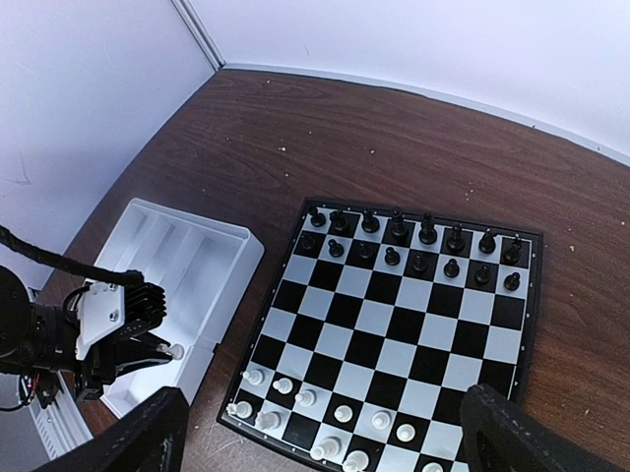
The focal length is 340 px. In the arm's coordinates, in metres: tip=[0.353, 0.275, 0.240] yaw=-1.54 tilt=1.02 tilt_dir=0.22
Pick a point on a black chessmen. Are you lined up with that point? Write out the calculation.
Black chessmen: pixel (427, 235)
Going straight down, the gripper lands at: (394, 417)
Error right in the image: about 0.052 m
Error up in the image: about 0.171 m
Image right, in the arm's axes = (cos(yaw), sin(yaw)) = (cos(-1.54), sin(-1.54)) = (0.031, -1.000)
Image up, in the arm's axes = (-sin(yaw), cos(yaw)) = (1.000, 0.031)
Move = error right * image right + error up * image up = 0.052 * (0.031, -1.000) + 0.171 * (1.000, 0.031) = (0.173, -0.047) m
Target = tip + move = (0.353, 0.275) + (0.173, -0.047) = (0.526, 0.228) m
Length of the move = sqrt(0.173^2 + (-0.047)^2) = 0.179 m
Lined up (within 0.02 m)? 0.179 >= 0.02, so no
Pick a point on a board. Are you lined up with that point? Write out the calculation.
Board: pixel (372, 334)
Going straight down, the gripper lands at: (394, 417)
Error right in the image: about -0.015 m
Error up in the image: about 0.079 m
Image right, in the arm's axes = (cos(yaw), sin(yaw)) = (cos(-1.54), sin(-1.54)) = (0.031, -1.000)
Image up, in the arm's axes = (-sin(yaw), cos(yaw)) = (1.000, 0.031)
Move = error right * image right + error up * image up = -0.015 * (0.031, -1.000) + 0.079 * (1.000, 0.031) = (0.079, 0.017) m
Target = tip + move = (0.353, 0.275) + (0.079, 0.017) = (0.432, 0.292) m
Length of the move = sqrt(0.079^2 + 0.017^2) = 0.081 m
Lined up (within 0.02 m)? 0.081 >= 0.02, so no
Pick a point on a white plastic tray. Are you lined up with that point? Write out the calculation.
White plastic tray: pixel (204, 260)
Going straight down, the gripper lands at: (394, 417)
Error right in the image: about -0.231 m
Error up in the image: about 0.199 m
Image right, in the arm's axes = (cos(yaw), sin(yaw)) = (cos(-1.54), sin(-1.54)) = (0.031, -1.000)
Image up, in the arm's axes = (-sin(yaw), cos(yaw)) = (1.000, 0.031)
Move = error right * image right + error up * image up = -0.231 * (0.031, -1.000) + 0.199 * (1.000, 0.031) = (0.192, 0.237) m
Target = tip + move = (0.353, 0.275) + (0.192, 0.237) = (0.545, 0.512) m
Length of the move = sqrt(0.192^2 + 0.237^2) = 0.305 m
Lined up (within 0.02 m)? 0.305 >= 0.02, so no
